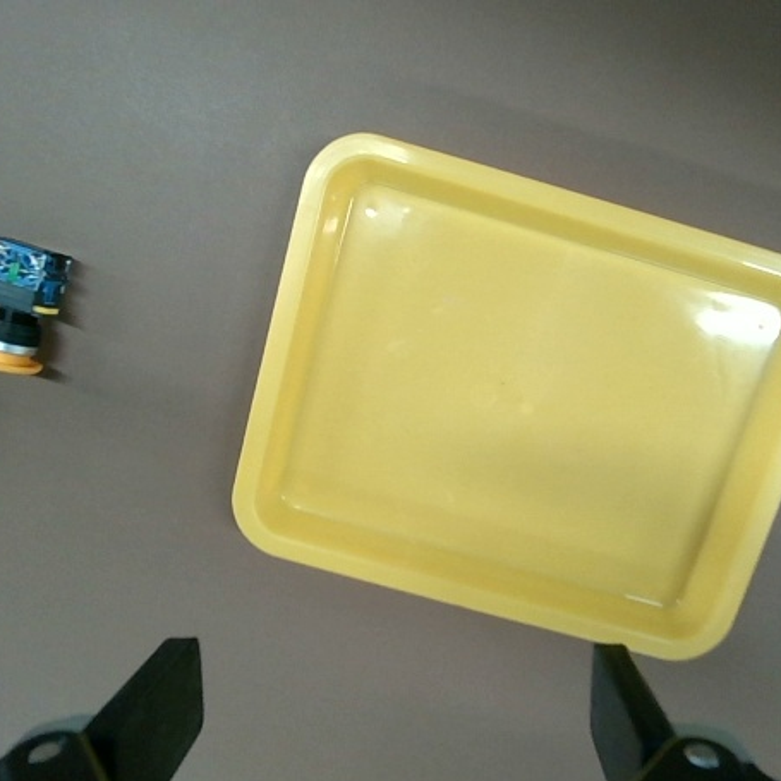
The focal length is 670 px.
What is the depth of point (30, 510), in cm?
45.3
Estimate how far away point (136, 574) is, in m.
0.460
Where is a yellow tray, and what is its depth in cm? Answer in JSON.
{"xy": [536, 402], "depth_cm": 43.4}
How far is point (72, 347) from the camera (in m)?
0.433
